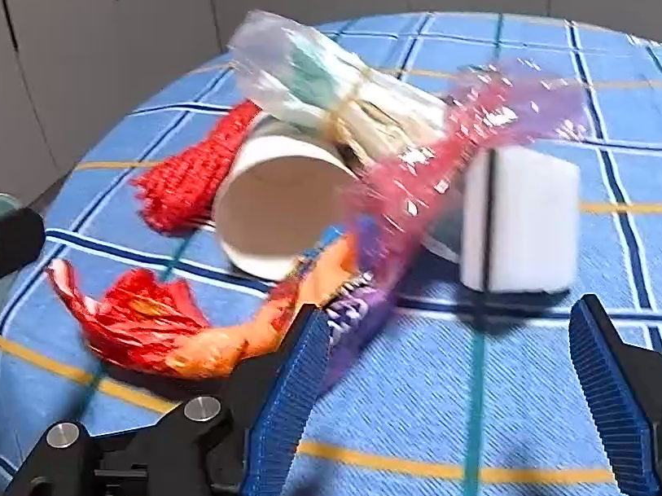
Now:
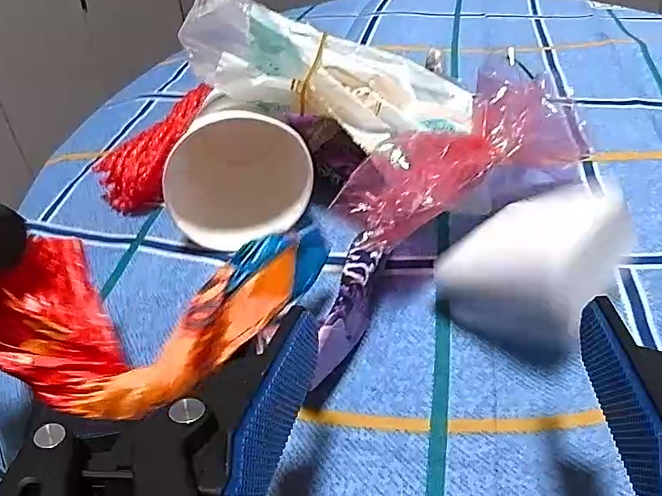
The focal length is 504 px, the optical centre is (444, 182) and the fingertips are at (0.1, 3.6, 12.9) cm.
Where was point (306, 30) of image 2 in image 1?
[349, 58]
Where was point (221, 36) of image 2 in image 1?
[265, 55]
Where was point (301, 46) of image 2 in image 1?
[340, 76]
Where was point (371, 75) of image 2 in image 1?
[406, 116]
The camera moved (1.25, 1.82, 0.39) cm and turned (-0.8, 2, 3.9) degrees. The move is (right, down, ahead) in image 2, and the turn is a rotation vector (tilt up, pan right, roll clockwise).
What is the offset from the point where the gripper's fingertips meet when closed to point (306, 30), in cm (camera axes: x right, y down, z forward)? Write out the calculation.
Same point in image 1: (349, 58)
Lens distortion: too large to triangulate
Depth by eye ≈ 22.6 cm
Right of the camera ≈ -6.6 cm
Down from the camera ≈ -7.2 cm
From the fingertips = (right, down, depth) − fingertips = (-6.6, -7.2, 22.6) − (0.1, 3.6, 12.9) = (-6.7, -10.8, 9.7) cm
Between the fingers? no
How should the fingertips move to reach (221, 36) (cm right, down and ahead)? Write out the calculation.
Same point in image 1: (265, 55)
Lens distortion: too large to triangulate
Depth by eye ≈ 20.4 cm
Right of the camera ≈ -10.0 cm
Down from the camera ≈ -6.6 cm
From the fingertips = (right, down, depth) − fingertips = (-10.0, -6.6, 20.4) − (0.1, 3.6, 12.9) = (-10.1, -10.2, 7.5) cm
Between the fingers? no
